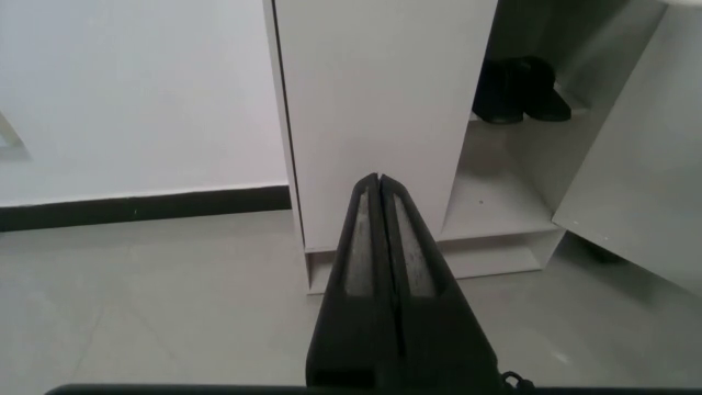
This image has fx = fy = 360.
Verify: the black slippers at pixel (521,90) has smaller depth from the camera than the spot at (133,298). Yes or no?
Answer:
yes
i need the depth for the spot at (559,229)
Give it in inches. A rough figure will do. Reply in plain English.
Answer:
The z-distance from the camera to the spot at (559,229) is 28in.
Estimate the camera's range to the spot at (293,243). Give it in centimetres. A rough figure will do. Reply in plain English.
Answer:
The spot at (293,243) appears at a camera distance of 85cm.
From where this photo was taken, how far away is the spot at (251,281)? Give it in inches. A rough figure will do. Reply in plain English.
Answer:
The spot at (251,281) is at a depth of 31in.
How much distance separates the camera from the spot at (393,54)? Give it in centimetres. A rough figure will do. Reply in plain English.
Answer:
The camera sees the spot at (393,54) at a depth of 43cm.
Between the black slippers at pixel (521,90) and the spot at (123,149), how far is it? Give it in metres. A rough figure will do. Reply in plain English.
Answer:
The 3D distance between the spot at (123,149) and the black slippers at pixel (521,90) comes to 0.81m.
